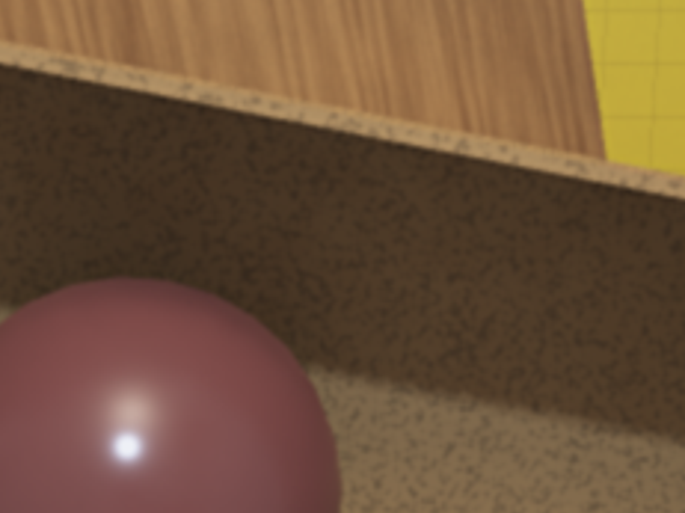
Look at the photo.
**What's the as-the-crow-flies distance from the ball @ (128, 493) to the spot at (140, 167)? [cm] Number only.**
7.6

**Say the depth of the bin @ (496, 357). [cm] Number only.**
24.8

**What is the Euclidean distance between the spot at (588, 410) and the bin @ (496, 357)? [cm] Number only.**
2.0

